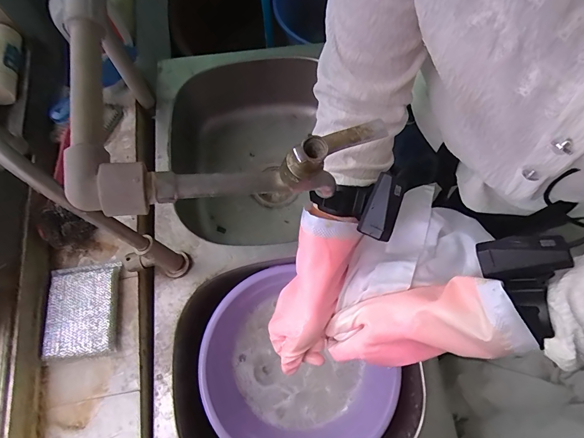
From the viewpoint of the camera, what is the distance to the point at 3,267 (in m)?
0.446

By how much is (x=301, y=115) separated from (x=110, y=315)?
57.9 centimetres

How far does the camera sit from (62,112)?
1.760 feet

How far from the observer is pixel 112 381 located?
0.454 metres

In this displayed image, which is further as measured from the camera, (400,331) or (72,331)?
(72,331)

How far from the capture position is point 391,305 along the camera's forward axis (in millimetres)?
369

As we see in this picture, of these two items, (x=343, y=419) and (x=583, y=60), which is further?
(x=343, y=419)

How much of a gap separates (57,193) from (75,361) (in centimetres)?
26.1

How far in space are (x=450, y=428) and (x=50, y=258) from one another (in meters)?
0.607

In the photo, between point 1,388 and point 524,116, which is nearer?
point 524,116

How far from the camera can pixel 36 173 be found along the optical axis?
31.9cm

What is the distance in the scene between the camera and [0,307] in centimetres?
45.6

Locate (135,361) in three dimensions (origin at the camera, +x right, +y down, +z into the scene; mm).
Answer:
(-211, 192, 460)

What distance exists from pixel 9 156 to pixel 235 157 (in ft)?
1.701

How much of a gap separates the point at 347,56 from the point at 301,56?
40.2 cm

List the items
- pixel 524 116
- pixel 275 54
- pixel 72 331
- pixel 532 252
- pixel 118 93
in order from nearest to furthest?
pixel 524 116
pixel 532 252
pixel 72 331
pixel 118 93
pixel 275 54

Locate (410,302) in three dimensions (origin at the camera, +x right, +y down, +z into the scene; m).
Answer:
(0.126, 0.089, 0.362)

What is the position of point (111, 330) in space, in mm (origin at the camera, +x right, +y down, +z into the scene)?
(-245, 152, 463)

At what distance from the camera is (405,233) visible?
0.434m

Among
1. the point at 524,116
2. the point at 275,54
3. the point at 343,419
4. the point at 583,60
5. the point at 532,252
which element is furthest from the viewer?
the point at 275,54

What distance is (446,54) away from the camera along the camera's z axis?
245mm

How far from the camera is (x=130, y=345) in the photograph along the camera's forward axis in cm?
46.7

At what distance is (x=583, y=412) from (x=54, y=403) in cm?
84.2
